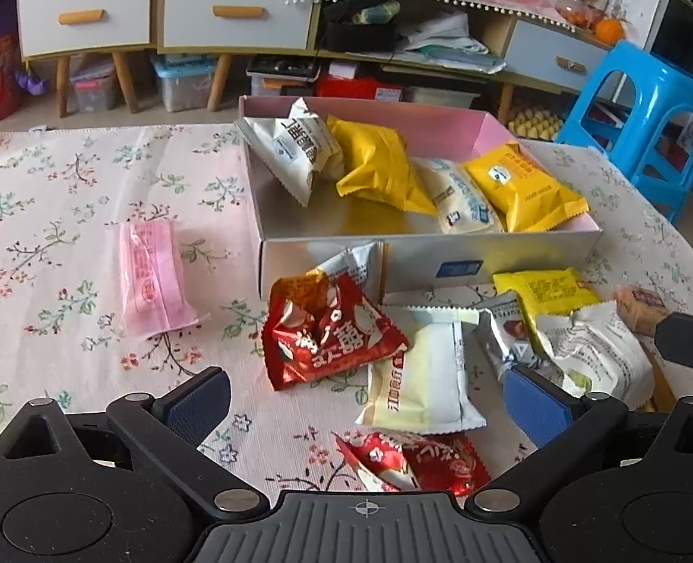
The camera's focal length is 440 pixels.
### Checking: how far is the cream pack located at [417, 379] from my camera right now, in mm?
210 millimeters.

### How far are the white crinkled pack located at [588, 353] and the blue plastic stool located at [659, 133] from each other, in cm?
100.4 centimeters.

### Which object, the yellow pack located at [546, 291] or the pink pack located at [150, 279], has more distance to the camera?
The yellow pack.

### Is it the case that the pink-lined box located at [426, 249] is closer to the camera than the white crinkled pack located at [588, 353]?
Nope.

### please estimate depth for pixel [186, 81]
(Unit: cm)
101.2 centimeters.

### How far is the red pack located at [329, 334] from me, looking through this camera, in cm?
20.6 centimeters.

